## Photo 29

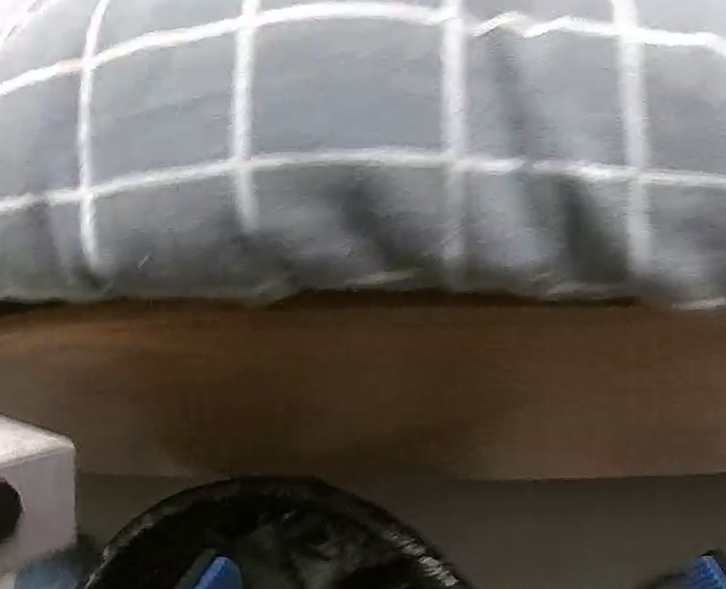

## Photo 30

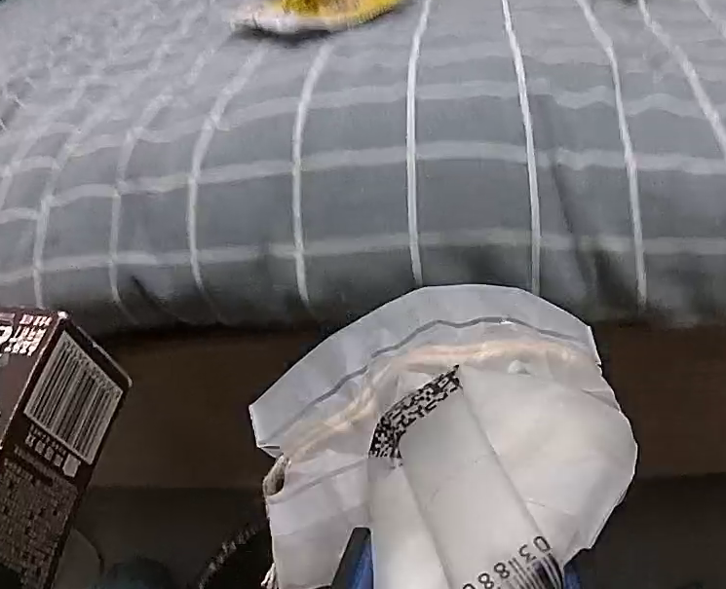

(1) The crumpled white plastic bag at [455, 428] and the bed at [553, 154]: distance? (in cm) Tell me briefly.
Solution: Straight line: 15.7 cm.
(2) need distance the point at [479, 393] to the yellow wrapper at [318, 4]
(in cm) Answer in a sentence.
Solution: My estimate is 35.6 cm.
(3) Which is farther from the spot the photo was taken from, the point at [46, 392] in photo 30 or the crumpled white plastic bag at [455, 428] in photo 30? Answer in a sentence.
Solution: My answer is the point at [46, 392] in photo 30.
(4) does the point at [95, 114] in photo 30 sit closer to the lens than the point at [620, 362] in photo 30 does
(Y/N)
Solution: N
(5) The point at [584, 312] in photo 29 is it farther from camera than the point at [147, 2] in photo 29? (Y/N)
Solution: Y
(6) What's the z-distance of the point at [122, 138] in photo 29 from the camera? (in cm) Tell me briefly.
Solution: Depth: 14.5 cm.
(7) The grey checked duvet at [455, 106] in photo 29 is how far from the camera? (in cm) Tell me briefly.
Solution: Depth: 13.4 cm.
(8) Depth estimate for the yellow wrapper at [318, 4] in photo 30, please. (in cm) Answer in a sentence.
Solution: It's 39.5 cm away.
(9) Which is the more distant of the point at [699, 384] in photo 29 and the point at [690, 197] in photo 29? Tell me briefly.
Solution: Looks like the point at [699, 384] in photo 29.
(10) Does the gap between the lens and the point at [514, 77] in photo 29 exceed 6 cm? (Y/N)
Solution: Y
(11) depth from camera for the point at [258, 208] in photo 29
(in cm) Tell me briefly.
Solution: 14.3 cm from the camera.
